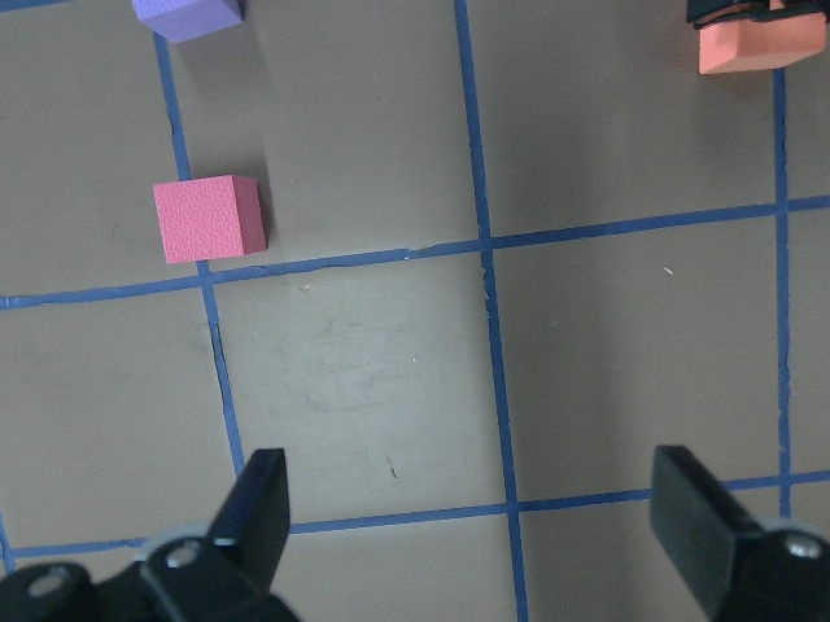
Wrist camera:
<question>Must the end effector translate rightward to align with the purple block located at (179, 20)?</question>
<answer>no</answer>
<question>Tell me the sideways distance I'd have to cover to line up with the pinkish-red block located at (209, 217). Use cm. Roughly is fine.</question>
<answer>Approximately 18 cm left.</answer>
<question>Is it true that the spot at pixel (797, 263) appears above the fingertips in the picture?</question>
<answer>Yes.</answer>
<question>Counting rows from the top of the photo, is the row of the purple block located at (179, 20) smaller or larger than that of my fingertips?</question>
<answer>The row number is smaller for the purple block located at (179, 20).</answer>
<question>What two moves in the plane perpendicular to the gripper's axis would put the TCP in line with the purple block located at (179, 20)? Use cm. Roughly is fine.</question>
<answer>Shift 20 cm left and 19 cm up.</answer>
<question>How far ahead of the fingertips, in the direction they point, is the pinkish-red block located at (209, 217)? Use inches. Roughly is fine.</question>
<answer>12 in.</answer>
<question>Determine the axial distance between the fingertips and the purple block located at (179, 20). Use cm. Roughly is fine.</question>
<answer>Approx. 32 cm.</answer>
